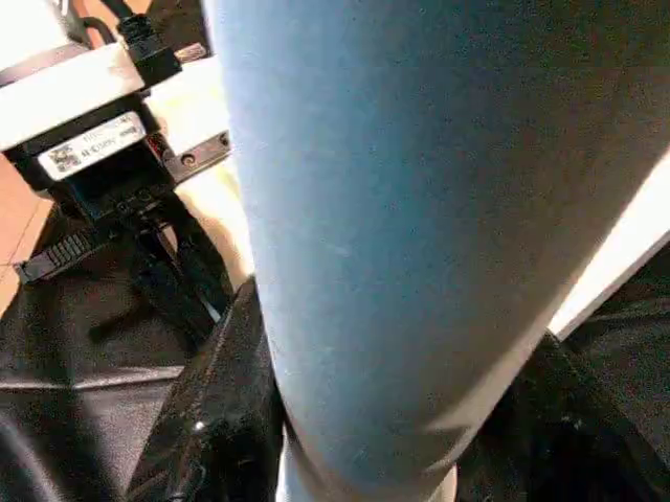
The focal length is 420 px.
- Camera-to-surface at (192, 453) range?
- Around 59 millimeters
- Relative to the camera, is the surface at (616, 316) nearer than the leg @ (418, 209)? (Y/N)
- N
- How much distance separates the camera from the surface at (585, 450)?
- Around 63 millimeters
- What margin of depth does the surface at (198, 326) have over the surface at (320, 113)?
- Around 152 millimeters
